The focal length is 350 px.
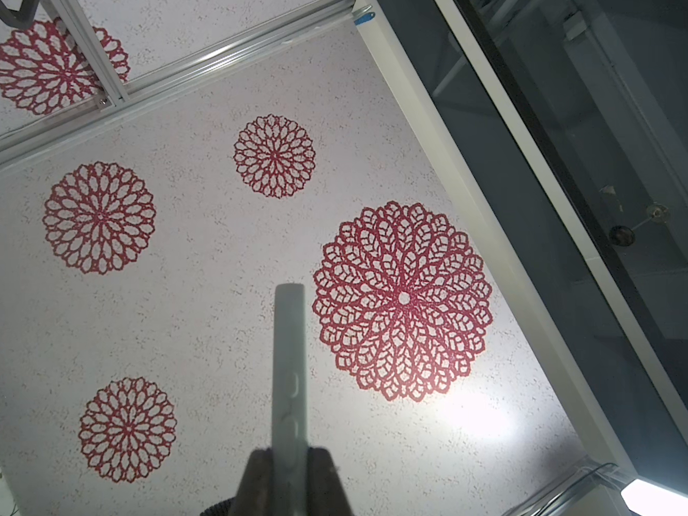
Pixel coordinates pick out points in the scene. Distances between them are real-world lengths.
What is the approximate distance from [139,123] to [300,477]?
2.501 ft

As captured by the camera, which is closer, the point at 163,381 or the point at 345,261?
the point at 163,381

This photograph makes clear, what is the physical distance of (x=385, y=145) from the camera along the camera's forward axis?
78.4 centimetres

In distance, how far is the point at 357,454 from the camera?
67.2 centimetres

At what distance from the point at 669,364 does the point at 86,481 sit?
2454 millimetres

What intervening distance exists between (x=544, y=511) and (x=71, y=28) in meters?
1.112

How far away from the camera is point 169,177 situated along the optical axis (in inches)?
25.76

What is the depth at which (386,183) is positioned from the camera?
0.770 m

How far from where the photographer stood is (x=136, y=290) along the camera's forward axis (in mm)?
610

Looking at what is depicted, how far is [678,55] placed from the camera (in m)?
1.982

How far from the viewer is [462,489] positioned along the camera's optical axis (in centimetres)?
71.5

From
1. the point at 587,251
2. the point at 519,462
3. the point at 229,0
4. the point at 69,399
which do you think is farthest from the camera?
the point at 587,251

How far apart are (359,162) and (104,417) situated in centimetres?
68.1

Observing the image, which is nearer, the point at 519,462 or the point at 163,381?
the point at 163,381

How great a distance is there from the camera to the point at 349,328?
2.308ft

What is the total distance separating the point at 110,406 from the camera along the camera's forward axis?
56.9cm

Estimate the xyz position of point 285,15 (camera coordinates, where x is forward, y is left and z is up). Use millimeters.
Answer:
(730, 127, 472)

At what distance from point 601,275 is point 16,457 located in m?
2.329

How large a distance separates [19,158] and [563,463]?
3.983 ft

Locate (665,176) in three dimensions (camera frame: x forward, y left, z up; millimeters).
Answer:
(2046, -1585, 376)

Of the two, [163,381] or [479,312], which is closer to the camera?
[163,381]

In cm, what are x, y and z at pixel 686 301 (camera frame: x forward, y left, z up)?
(200.8, -166.1, -20.5)

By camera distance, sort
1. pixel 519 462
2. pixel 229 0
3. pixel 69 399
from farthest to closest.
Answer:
pixel 519 462 > pixel 229 0 > pixel 69 399
